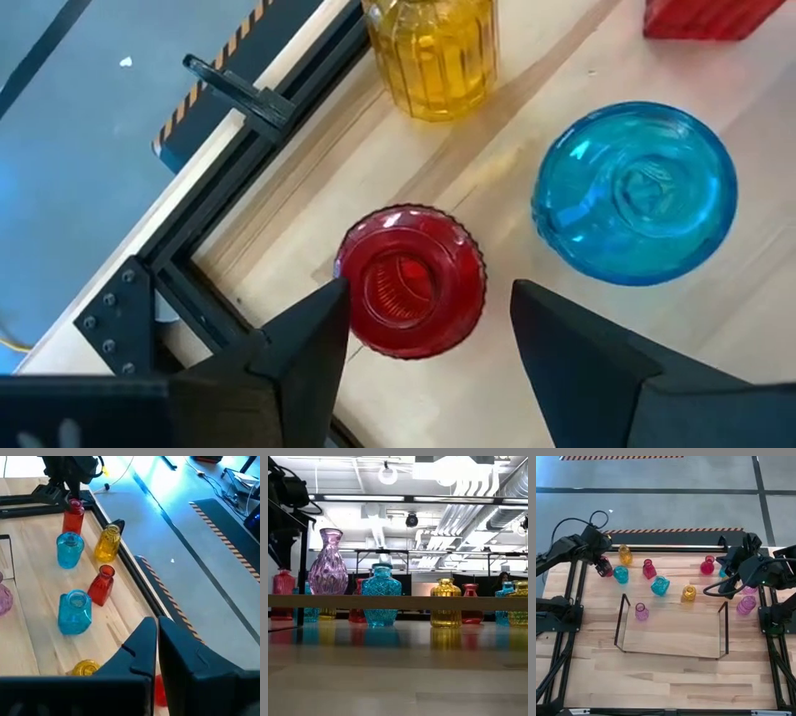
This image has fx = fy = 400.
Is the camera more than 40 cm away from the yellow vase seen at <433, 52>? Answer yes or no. No.
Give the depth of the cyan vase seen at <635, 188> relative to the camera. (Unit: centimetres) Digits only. 13.7
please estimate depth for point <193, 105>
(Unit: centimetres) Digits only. 121.6
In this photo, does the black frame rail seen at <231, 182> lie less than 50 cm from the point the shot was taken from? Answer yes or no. Yes.
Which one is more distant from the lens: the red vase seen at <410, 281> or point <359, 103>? point <359, 103>
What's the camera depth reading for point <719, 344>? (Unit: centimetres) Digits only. 21.2
